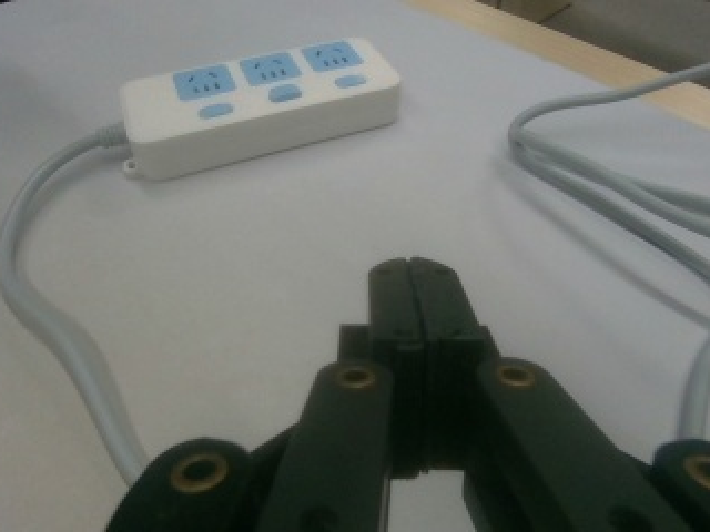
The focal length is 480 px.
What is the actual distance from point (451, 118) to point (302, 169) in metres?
0.111

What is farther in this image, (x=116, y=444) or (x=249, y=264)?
(x=249, y=264)

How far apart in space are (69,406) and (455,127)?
267 millimetres

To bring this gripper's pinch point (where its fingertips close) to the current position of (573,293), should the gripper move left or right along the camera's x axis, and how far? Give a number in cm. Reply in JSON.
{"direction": "right", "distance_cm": 9.7}

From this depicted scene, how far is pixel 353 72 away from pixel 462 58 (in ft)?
0.378

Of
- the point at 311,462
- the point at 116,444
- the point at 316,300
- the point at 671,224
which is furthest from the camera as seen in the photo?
the point at 671,224

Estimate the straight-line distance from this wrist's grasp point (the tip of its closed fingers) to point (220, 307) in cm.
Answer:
14.0

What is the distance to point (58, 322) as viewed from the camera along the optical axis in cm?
21.9

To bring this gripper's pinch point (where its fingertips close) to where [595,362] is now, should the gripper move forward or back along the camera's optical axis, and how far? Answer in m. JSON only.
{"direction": "forward", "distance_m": 0.100}

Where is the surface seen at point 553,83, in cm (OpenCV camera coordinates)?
(14.8, -13.6, 35.4)

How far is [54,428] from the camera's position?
19.3 cm

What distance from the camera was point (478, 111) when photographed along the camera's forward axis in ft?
1.085

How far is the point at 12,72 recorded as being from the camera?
1.179 feet

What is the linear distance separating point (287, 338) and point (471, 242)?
0.358ft

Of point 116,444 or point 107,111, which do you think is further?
point 107,111

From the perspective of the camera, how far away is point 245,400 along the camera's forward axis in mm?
201

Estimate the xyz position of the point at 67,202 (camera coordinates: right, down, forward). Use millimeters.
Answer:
(-161, -36, 273)

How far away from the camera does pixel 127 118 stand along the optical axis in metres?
0.276

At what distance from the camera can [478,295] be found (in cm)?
23.5

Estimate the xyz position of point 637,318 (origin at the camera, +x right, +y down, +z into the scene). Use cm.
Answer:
(13.5, 2.5, 22.6)

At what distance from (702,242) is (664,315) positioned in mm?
60

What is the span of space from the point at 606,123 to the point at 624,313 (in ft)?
0.524

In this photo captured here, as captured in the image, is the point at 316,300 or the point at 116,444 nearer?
the point at 116,444

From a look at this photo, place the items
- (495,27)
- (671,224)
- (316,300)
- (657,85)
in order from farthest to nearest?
(495,27) > (657,85) > (671,224) > (316,300)

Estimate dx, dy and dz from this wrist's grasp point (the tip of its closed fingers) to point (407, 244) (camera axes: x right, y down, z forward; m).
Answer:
(0.016, -0.018, 0.143)

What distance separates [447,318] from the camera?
8.6 centimetres

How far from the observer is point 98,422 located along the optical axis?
19.1cm
